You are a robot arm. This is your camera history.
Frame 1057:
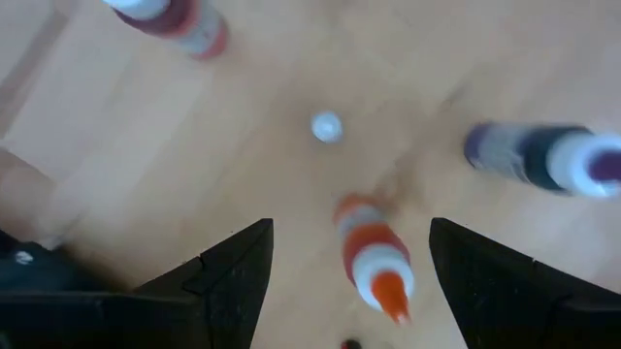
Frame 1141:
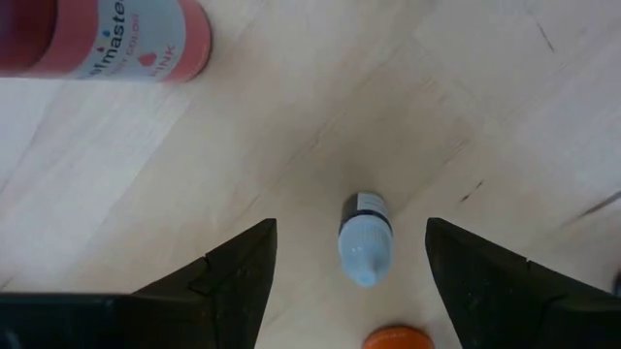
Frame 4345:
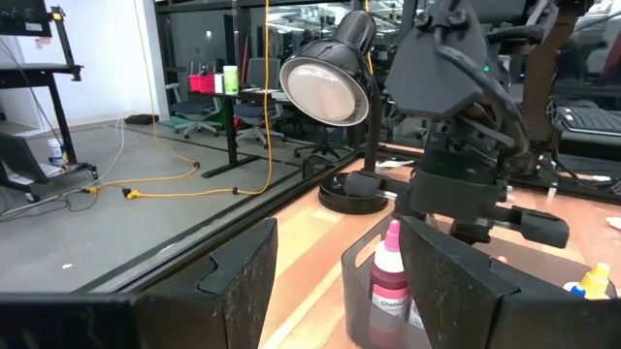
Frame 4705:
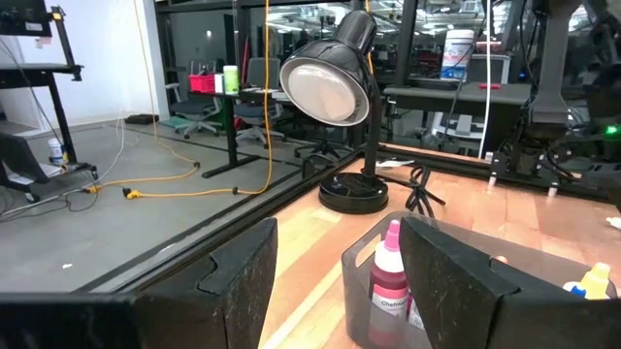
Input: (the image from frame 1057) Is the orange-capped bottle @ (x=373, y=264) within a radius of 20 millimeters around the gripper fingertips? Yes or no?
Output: no
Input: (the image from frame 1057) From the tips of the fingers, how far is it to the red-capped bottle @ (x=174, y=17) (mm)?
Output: The gap from the gripper tips to the red-capped bottle @ (x=174, y=17) is around 124 millimeters.
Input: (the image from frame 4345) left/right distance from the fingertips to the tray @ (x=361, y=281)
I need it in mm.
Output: The sideways correction needed to align the end effector with the tray @ (x=361, y=281) is 33 millimeters to the right.
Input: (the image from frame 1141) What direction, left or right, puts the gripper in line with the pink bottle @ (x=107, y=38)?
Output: In the photo, the pink bottle @ (x=107, y=38) is found to the left of the gripper.
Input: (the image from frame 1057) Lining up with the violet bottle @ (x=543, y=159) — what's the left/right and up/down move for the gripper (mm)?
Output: Lining up the fingers on the violet bottle @ (x=543, y=159) means moving them 102 millimeters to the right and 12 millimeters up.
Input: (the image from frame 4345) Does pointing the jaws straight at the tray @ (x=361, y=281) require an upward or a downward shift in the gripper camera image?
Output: To point straight at the tray @ (x=361, y=281), the robot's hand shifts in its camera picture down.
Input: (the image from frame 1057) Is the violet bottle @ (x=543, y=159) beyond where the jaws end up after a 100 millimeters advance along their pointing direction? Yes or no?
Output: no
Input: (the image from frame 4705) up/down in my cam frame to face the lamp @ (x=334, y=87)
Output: The gripper, to aim squarely at the lamp @ (x=334, y=87), must move in the image up.
